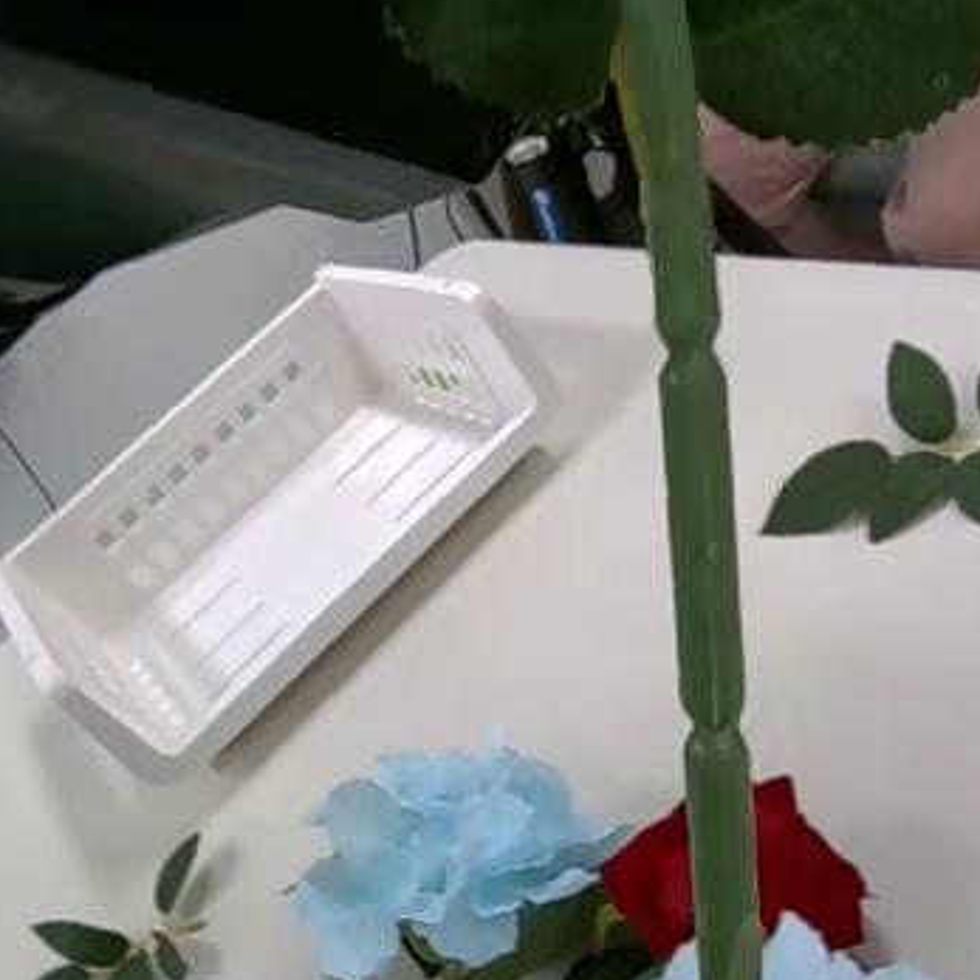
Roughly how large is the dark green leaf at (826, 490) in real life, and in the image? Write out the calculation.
True span: about 6.6 cm
Endpoints: (770, 516), (891, 461)
Span in the image = sqrt((891 - 770)^2 + (516 - 461)^2) = 133 px
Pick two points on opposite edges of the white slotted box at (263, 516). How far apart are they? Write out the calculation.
True span: about 36.3 cm
Endpoints: (53, 700), (498, 312)
Span in the image = sqrt((498 - 53)^2 + (700 - 312)^2) = 590 px
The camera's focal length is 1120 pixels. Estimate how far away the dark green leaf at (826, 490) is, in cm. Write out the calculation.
Depth = focal length * true span / span in the image = 1120 * 6.6 / 133 = 55.6 cm
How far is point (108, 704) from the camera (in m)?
0.66
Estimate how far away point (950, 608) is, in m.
0.48
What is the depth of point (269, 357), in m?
0.91
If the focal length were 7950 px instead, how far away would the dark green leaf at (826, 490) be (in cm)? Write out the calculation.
Depth = focal length * true span / span in the image = 7950 * 6.6 / 133 = 394.5 cm
